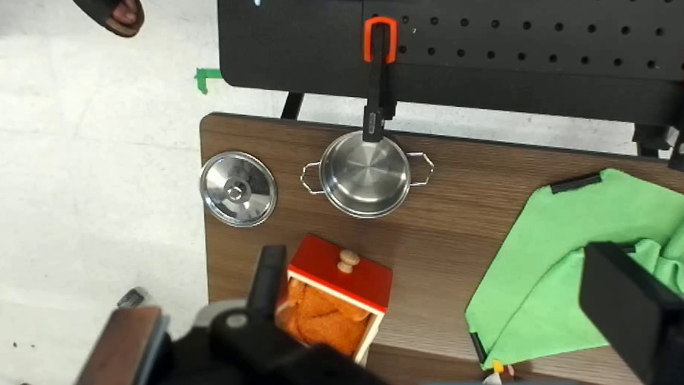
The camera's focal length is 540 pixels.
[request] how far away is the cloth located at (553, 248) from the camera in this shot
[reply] 0.610 metres
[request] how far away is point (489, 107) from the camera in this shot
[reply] 0.542 metres
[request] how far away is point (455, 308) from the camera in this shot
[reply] 0.671 metres
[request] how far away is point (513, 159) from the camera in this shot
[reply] 0.587 metres
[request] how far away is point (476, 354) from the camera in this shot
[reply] 0.688 metres
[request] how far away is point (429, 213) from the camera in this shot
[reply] 0.632 metres
